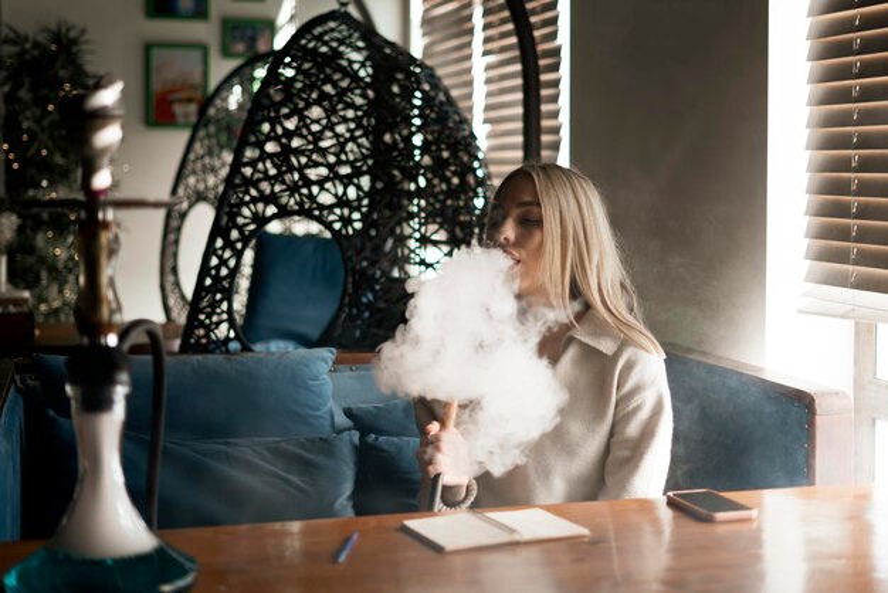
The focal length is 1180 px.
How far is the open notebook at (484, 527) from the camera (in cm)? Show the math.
Edge pixels: (401, 523), (589, 534)
Actual span parallel to the image plane ~ 25.9 cm
Span in pixels = sqrt((589 - 401)**2 + (534 - 523)**2) = 188 px
Depth = focal length * actual span / span in pixels = 1180 * 25.9 / 188 = 162.6 cm
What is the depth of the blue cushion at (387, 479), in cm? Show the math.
Edge pixels: (387, 436), (387, 514)
Actual span parallel to the image plane ~ 17.6 cm
Span in pixels = 514 - 436 = 78 px
Depth = focal length * actual span / span in pixels = 1180 * 17.6 / 78 = 266.3 cm
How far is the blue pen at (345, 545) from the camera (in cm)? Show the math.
Edge pixels: (355, 531), (336, 564)
Actual span parallel to the image plane ~ 5.0 cm
Span in pixels = sqrt((355 - 336)**2 + (564 - 531)**2) = 38 px
Depth = focal length * actual span / span in pixels = 1180 * 5.0 / 38 = 155.3 cm
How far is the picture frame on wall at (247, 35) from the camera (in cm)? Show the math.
Edge pixels: (220, 37), (273, 37)
Actual span parallel to the image plane ~ 35.5 cm
Span in pixels = 273 - 220 = 53 px
Depth = focal length * actual span / span in pixels = 1180 * 35.5 / 53 = 790.4 cm
